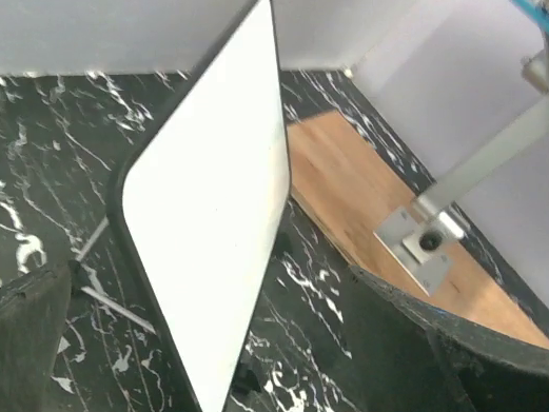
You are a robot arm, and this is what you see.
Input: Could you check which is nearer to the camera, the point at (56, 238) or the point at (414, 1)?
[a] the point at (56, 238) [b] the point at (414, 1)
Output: [a] the point at (56, 238)
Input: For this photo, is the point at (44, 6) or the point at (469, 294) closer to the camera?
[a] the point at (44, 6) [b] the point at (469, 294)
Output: [a] the point at (44, 6)
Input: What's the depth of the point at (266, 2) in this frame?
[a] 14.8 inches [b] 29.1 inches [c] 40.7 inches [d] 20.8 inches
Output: [a] 14.8 inches
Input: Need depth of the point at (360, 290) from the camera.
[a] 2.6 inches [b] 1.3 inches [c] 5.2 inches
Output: [c] 5.2 inches
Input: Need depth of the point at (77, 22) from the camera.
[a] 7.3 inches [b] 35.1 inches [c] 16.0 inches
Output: [c] 16.0 inches
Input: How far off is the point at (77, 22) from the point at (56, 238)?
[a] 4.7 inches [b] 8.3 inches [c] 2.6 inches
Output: [b] 8.3 inches
